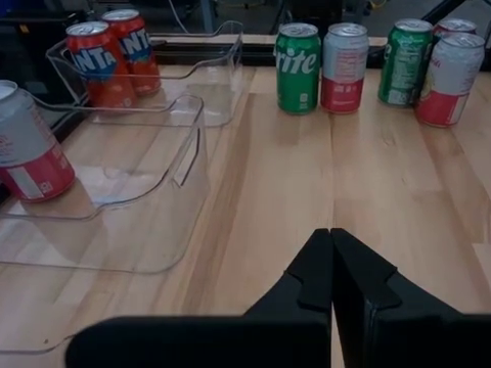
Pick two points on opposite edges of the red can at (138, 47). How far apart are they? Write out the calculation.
Real size: about 4.5 cm
Opposite edges: (123, 55), (149, 43)
Apparent size = sqrt((149 - 123)^2 + (55 - 43)^2) = 29 px
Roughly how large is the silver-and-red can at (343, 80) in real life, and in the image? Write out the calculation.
Real size: about 13.0 cm
Opposite edges: (342, 113), (347, 22)
Apparent size = sqrt((347 - 342)^2 + (113 - 22)^2) = 91 px
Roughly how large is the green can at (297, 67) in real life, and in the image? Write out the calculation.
Real size: about 13.0 cm
Opposite edges: (297, 23), (297, 113)
Apparent size = 113 - 23 = 90 px
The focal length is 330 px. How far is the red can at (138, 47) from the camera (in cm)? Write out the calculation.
Depth = focal length * real size / apparent size = 330 * 4.5 / 29 = 51.2 cm
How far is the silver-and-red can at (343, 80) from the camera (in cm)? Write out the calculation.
Depth = focal length * real size / apparent size = 330 * 13.0 / 91 = 47.1 cm
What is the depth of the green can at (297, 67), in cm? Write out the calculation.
Depth = focal length * real size / apparent size = 330 * 13.0 / 90 = 47.7 cm
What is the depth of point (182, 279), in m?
0.31
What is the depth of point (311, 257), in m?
0.08
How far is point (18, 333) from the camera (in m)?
0.27
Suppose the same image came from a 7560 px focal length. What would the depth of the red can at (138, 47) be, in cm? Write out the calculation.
Depth = focal length * real size / apparent size = 7560 * 4.5 / 29 = 1173.1 cm
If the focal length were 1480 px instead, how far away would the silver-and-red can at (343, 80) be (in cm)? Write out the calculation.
Depth = focal length * real size / apparent size = 1480 * 13.0 / 91 = 211.4 cm
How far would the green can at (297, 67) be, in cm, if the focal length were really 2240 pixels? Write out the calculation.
Depth = focal length * real size / apparent size = 2240 * 13.0 / 90 = 323.6 cm
